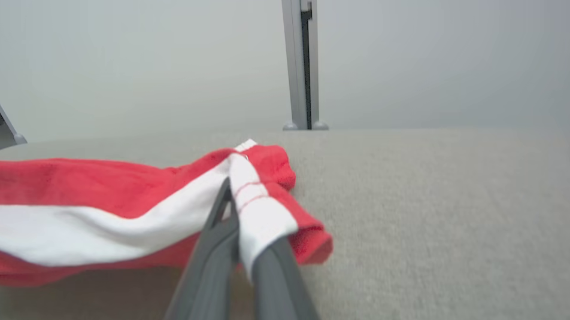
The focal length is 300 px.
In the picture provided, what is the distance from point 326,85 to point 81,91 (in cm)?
67.2

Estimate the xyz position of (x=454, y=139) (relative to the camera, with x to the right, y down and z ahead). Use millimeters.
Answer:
(195, -24, 363)

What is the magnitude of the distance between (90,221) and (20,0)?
0.894 m

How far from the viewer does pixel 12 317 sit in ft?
0.606

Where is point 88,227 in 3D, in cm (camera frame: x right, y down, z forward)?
(-8.7, 3.0, 11.9)

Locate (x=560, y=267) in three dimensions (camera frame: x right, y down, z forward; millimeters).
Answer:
(181, 71, 205)

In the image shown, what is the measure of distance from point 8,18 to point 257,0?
68.3cm

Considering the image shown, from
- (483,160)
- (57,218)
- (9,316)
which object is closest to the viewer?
(57,218)

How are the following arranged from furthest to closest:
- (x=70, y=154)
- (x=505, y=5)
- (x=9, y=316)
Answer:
(x=505, y=5)
(x=70, y=154)
(x=9, y=316)

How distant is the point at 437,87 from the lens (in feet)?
2.084

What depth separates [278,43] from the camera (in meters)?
0.634

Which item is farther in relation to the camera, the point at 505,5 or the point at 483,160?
the point at 505,5

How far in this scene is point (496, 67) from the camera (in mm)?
598

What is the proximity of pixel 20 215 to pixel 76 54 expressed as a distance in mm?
784

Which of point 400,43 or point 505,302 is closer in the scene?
point 505,302

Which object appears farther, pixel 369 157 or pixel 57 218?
pixel 369 157

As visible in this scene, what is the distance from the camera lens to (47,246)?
0.115 meters

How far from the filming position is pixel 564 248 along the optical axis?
0.715 feet

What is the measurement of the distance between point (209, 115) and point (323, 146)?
457mm

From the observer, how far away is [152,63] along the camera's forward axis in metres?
0.690

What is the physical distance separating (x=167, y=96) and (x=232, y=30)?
0.798 feet

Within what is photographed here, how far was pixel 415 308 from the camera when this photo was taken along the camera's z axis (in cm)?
18.5

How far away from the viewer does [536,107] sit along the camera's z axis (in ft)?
2.038
